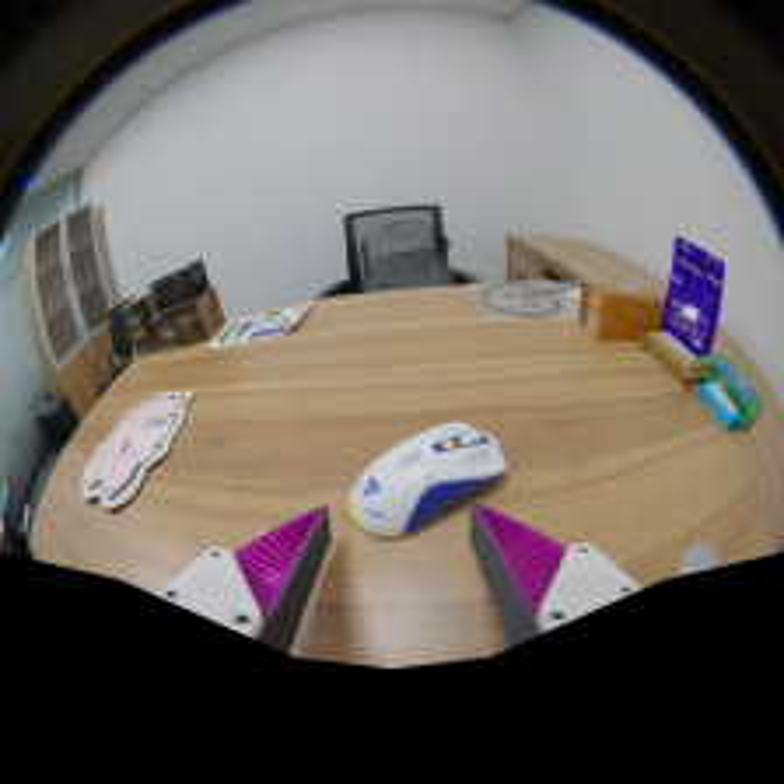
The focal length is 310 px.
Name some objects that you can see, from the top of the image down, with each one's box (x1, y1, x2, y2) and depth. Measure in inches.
black mesh office chair: [318, 206, 480, 298]; 42.8 in
wooden cabinet: [508, 234, 665, 294]; 37.7 in
black box: [150, 259, 210, 312]; 19.5 in
small brown box: [578, 284, 665, 340]; 13.6 in
small brown box: [154, 287, 224, 350]; 20.9 in
white computer mouse: [350, 424, 508, 539]; 8.1 in

